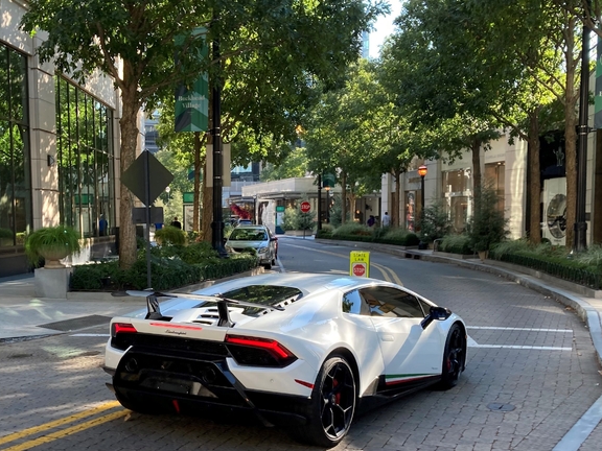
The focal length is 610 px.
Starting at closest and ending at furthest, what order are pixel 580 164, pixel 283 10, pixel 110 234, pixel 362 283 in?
1. pixel 362 283
2. pixel 283 10
3. pixel 580 164
4. pixel 110 234

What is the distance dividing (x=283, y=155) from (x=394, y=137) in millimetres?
6653

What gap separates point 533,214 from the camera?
71.0 feet

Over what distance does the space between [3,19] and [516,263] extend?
56.9 feet

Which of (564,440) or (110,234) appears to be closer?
(564,440)

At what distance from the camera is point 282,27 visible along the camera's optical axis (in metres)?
13.1

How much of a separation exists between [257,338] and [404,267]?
18.8 m

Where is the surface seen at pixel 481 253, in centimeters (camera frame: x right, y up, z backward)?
(716, -110, -2447)

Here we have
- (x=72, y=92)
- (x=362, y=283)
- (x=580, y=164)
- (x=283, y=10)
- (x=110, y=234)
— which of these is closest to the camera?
(x=362, y=283)

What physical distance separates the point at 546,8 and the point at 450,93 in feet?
19.6

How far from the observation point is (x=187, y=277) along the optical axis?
14.3 metres

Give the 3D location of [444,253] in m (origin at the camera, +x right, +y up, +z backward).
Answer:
(6.51, -1.25, -27.88)

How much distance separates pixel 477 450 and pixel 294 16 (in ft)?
36.3

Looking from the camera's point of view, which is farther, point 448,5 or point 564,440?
point 448,5

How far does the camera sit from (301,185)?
2544 inches

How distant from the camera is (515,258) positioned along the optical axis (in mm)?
20709

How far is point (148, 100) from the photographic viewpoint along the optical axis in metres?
20.1

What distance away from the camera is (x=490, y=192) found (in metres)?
24.7

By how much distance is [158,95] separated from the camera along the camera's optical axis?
16.5 m

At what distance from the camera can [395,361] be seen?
5719 mm

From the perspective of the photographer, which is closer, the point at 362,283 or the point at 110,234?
the point at 362,283

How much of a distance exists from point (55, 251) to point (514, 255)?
14.7 meters

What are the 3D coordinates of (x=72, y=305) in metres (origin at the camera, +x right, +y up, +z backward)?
(-4.64, -1.62, -12.46)
